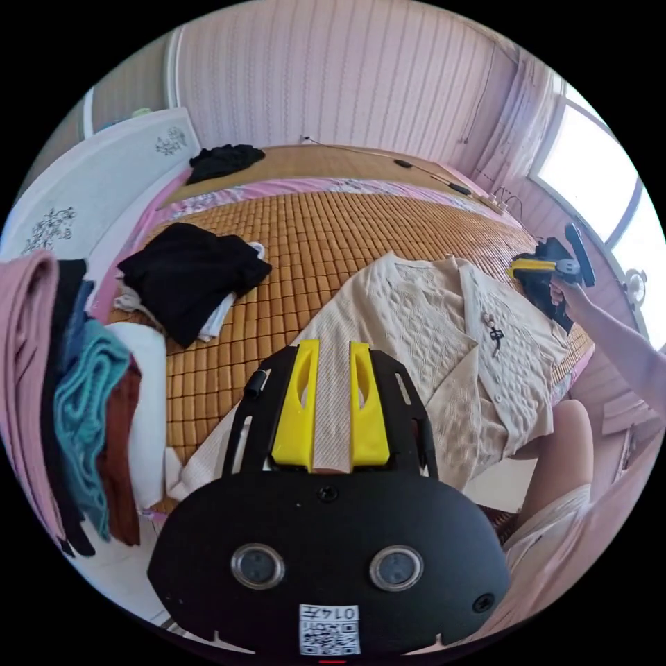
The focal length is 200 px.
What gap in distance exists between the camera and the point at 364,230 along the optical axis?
499 millimetres

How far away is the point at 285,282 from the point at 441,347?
33.5 cm

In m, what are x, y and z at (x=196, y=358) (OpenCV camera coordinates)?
(-0.248, 0.032, 0.299)

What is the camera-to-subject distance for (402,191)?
69.6cm

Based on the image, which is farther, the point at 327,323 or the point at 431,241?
the point at 431,241

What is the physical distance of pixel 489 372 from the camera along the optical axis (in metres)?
0.324

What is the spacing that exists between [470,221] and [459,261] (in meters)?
0.443

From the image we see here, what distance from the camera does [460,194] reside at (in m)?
0.841

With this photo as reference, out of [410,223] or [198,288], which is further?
[410,223]

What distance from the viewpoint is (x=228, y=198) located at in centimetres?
57.2

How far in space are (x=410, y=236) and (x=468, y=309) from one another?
0.286m

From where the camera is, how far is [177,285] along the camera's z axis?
0.269 meters

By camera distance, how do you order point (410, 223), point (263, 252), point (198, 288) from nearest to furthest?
point (198, 288), point (263, 252), point (410, 223)

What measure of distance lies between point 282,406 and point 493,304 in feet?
1.889

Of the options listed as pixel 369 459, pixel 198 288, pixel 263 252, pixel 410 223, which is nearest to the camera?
pixel 369 459

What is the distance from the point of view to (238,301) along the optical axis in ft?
1.177

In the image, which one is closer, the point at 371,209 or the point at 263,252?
the point at 263,252

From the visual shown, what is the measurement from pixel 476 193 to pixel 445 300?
4.306ft

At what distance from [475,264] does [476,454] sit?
0.538 meters

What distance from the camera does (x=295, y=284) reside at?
0.387 m

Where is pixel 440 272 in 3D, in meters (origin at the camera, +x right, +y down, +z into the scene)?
(0.274, -0.176, 0.450)

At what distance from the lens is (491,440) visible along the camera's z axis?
272mm

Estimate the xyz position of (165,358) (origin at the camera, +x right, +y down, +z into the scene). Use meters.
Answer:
(-0.306, 0.032, 0.273)
